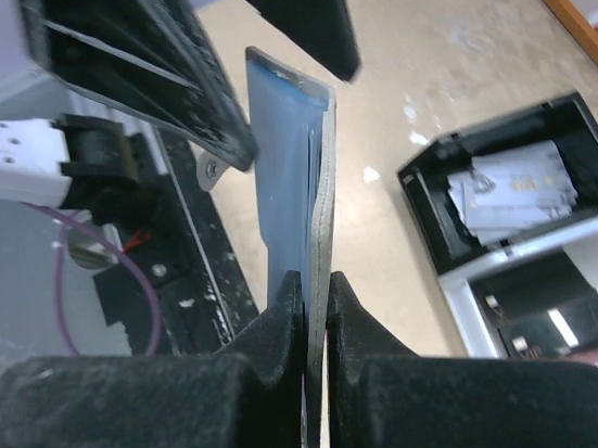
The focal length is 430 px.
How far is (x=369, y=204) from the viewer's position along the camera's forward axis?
478mm

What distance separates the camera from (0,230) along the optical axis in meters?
0.561

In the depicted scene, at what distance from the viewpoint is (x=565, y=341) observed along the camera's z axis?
1.254 ft

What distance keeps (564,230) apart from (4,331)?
2.018 feet

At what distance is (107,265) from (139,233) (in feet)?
0.175

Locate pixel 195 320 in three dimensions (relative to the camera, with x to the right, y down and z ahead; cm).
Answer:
(-11.4, 10.7, 47.6)

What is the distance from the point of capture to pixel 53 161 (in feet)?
1.222

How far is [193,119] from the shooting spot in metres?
0.157

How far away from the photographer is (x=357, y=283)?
0.455m

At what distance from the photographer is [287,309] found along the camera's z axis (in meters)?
0.104

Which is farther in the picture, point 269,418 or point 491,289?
point 491,289

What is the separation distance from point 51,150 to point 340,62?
0.287m

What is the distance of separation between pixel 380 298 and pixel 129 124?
15.50 inches

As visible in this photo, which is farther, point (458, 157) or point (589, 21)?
point (589, 21)

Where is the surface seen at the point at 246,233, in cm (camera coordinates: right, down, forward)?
(-6.0, 1.2, 49.8)

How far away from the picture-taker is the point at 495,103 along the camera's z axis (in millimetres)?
484

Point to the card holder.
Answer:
(292, 175)

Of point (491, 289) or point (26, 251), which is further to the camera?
point (26, 251)
